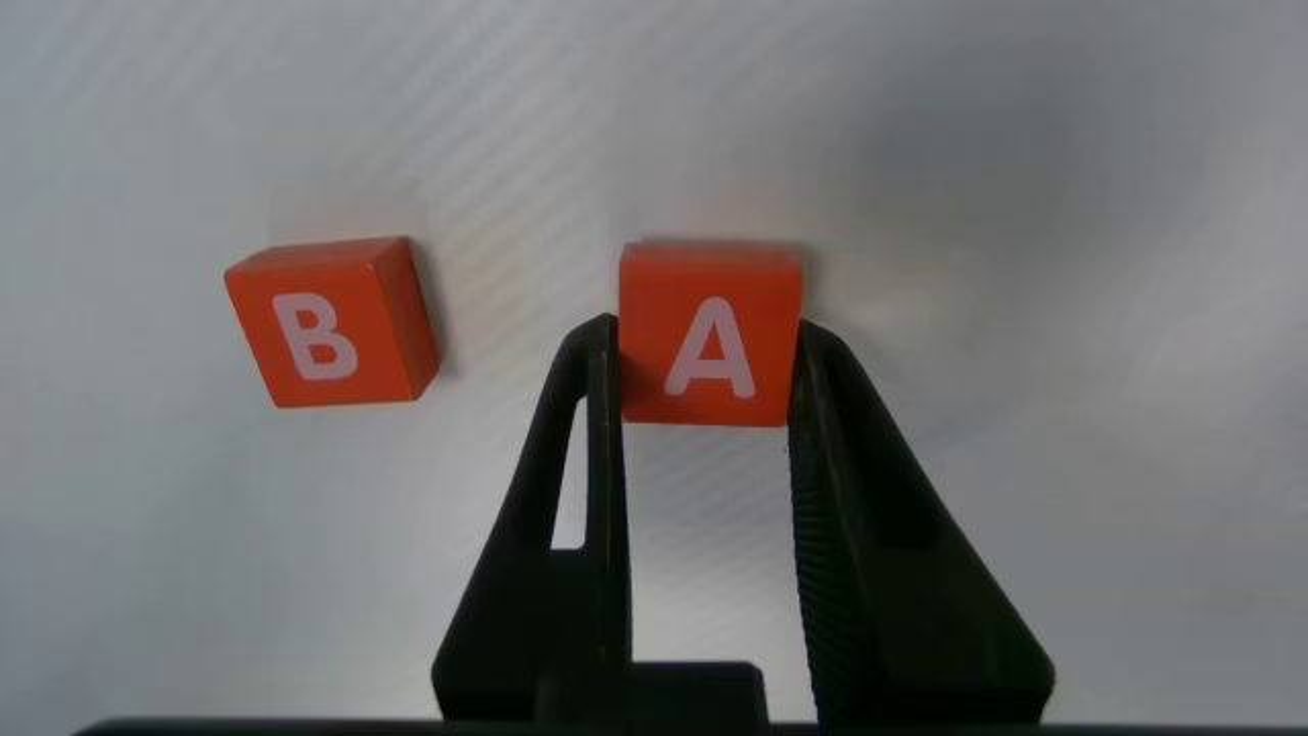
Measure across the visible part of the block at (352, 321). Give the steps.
Physical size ≈ 3.3 cm
Edges: (246, 331), (425, 315)
Size in the image = sqrt((425 - 246)^2 + (331 - 315)^2) = 180 px
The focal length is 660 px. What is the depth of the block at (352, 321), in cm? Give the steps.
Distance = focal length * physical size / size in the image = 660 * 3.3 / 180 = 12.1 cm
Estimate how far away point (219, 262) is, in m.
0.134
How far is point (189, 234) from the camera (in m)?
0.131
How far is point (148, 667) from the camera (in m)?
0.192
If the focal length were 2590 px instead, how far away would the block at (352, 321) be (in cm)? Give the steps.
Distance = focal length * physical size / size in the image = 2590 * 3.3 / 180 = 47.5 cm
